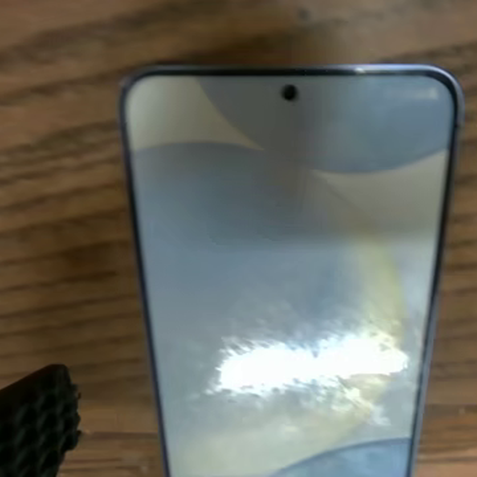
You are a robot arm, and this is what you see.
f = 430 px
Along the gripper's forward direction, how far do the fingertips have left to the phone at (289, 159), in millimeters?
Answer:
About 32 mm along the axis.
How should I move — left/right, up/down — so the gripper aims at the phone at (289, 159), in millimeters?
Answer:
I'd say 2 mm to the right and 43 mm up.
